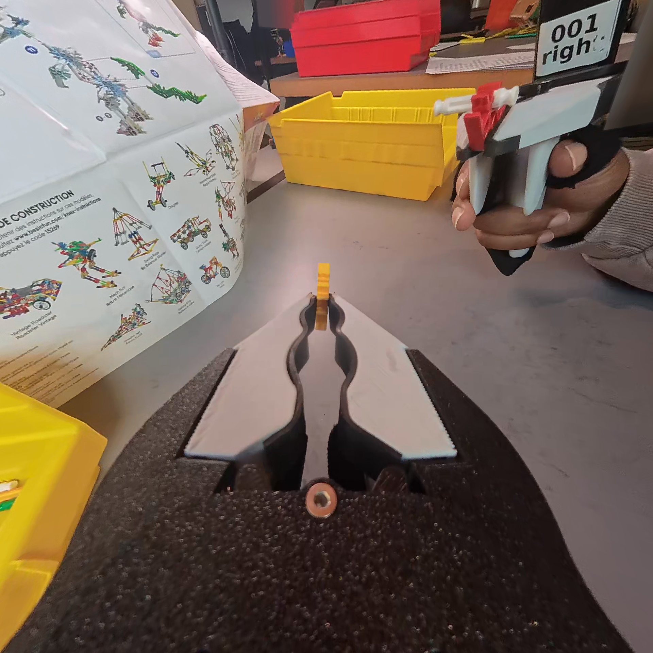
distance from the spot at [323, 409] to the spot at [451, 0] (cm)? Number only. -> 174.0
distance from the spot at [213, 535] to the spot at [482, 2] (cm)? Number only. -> 602.8
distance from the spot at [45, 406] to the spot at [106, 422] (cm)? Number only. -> 7.9
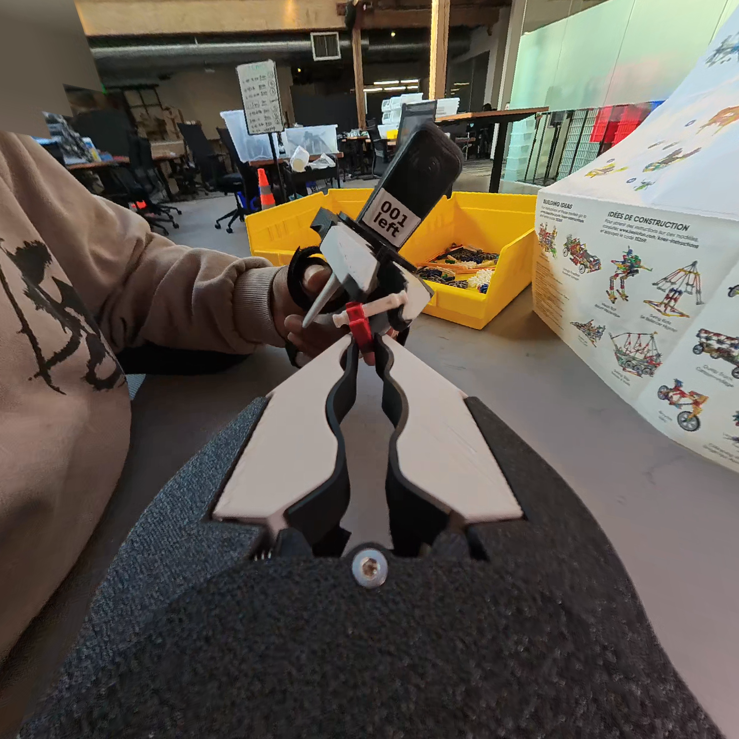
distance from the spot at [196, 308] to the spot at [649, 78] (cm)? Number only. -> 528.3
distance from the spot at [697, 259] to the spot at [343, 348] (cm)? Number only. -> 26.6
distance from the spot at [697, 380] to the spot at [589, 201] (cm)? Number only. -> 17.6
